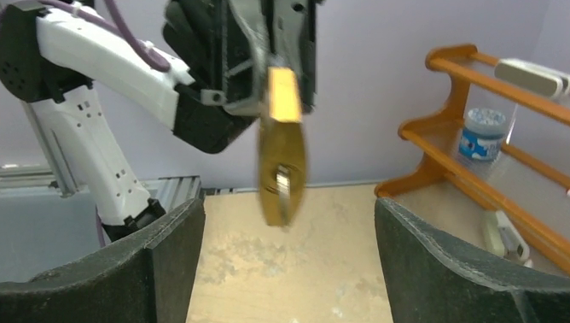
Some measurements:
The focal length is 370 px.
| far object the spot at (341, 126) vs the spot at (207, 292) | the spot at (341, 126) |
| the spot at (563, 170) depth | 58.9 cm |
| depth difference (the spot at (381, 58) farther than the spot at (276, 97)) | 63.1 cm |
